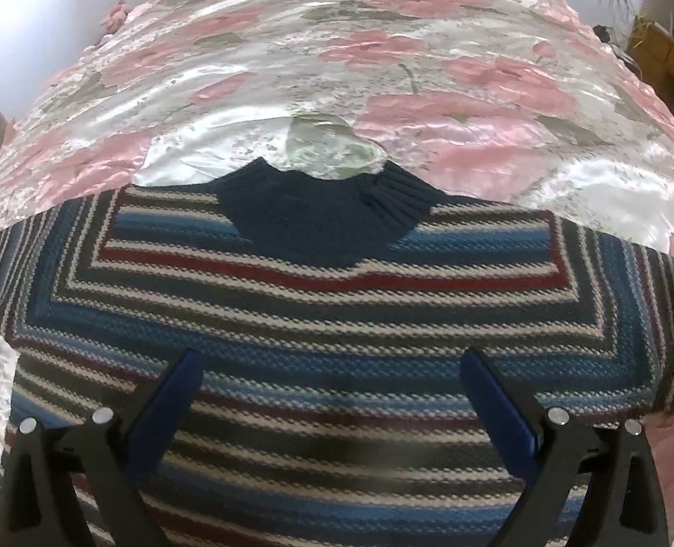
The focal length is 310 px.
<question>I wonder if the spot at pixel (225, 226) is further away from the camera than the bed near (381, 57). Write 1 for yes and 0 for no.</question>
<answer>0</answer>
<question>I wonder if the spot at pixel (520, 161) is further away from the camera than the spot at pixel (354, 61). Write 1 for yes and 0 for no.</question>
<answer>0</answer>
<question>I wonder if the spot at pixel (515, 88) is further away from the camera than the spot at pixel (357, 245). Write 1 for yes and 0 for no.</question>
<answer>1</answer>
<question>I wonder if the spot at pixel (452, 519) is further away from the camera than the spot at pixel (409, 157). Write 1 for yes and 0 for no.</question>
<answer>0</answer>
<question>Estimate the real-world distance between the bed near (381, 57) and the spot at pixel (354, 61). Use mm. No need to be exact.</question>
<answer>44 mm</answer>
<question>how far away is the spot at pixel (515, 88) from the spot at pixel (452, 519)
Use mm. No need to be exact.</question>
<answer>500 mm</answer>
